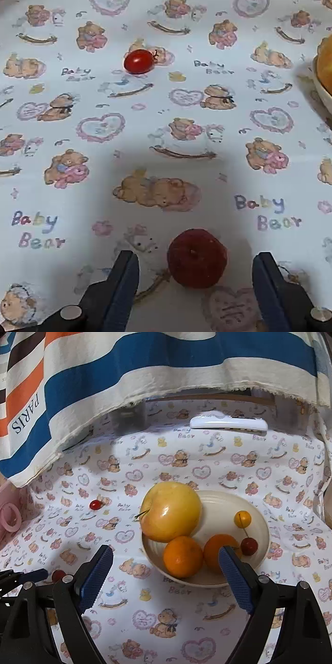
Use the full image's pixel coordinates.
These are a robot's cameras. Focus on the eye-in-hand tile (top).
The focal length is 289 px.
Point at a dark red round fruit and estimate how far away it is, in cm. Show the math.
Position in the image: (196, 257)
Edge pixels: (174, 238), (218, 281)
Size in the image = √((218 - 174)² + (281 - 238)²) = 62 px
Actual size ≈ 2.7 cm
Depth = focal length · actual size / size in the image = 289 · 2.7 / 62 = 12.6 cm
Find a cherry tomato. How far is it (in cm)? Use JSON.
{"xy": [139, 62], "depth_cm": 24.0}
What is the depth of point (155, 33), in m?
0.252
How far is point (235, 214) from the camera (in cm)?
16.0
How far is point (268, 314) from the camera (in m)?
0.088
